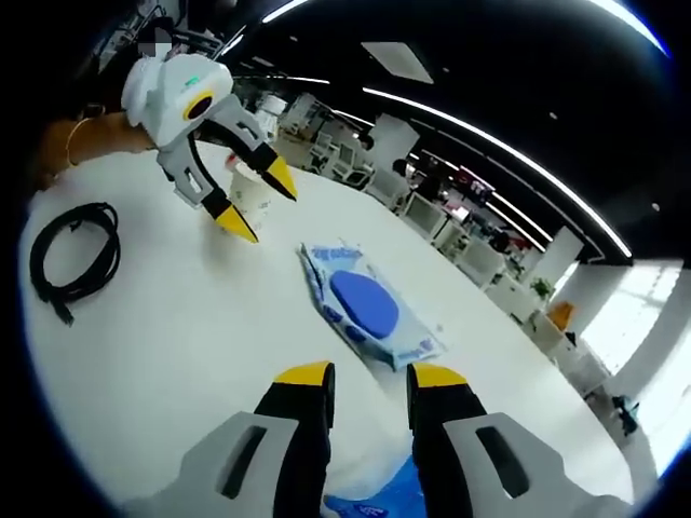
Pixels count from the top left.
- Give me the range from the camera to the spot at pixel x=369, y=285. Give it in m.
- Estimated at 0.32 m.
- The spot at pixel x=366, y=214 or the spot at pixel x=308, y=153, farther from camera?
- the spot at pixel x=308, y=153
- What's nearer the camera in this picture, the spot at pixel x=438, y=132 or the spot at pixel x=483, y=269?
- The spot at pixel x=483, y=269 is nearer.
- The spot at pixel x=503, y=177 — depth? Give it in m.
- Looks like 4.12 m.
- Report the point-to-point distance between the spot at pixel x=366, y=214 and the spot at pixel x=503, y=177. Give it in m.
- Around 4.82 m, point to point.
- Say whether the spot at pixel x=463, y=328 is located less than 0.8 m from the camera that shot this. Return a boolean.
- true
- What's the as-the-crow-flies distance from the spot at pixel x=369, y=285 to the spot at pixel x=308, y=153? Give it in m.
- Estimated: 5.14 m.
